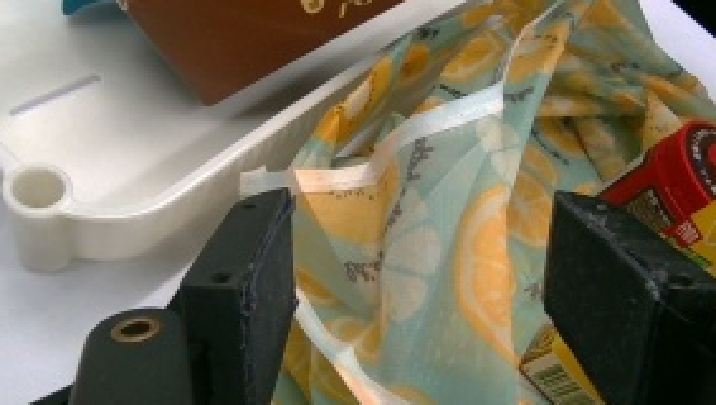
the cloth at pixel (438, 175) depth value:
14.5 centimetres
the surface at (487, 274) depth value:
13.0 centimetres
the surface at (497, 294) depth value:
12.7 centimetres
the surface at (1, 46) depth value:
20.6 centimetres
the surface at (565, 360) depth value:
20.5 centimetres
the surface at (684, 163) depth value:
22.3 centimetres
